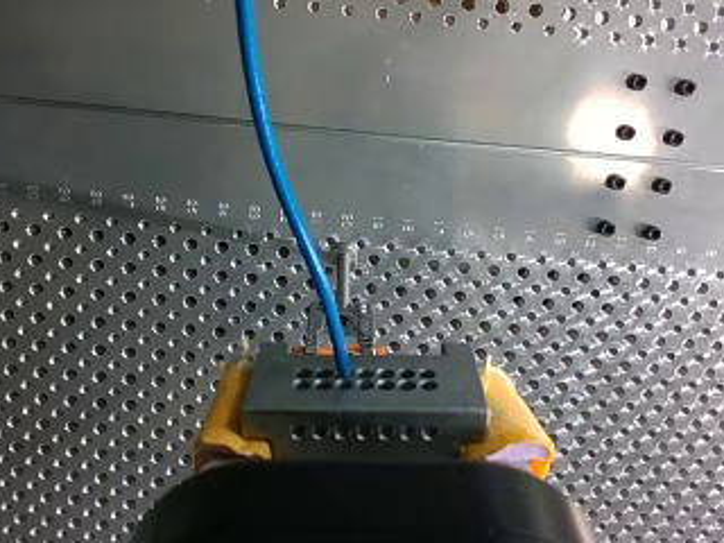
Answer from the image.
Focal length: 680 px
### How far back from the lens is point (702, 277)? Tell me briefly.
Point (702, 277) appears at a camera distance of 45.6 centimeters.

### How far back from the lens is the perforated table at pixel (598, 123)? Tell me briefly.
The perforated table at pixel (598, 123) appears at a camera distance of 42.7 centimeters.

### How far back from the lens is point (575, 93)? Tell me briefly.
Point (575, 93) appears at a camera distance of 42.2 centimeters.

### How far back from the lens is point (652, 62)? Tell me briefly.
Point (652, 62) appears at a camera distance of 41.8 centimeters.

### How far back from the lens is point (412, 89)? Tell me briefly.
Point (412, 89) appears at a camera distance of 41.9 centimeters.

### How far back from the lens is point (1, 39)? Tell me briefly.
Point (1, 39) appears at a camera distance of 40.6 centimeters.

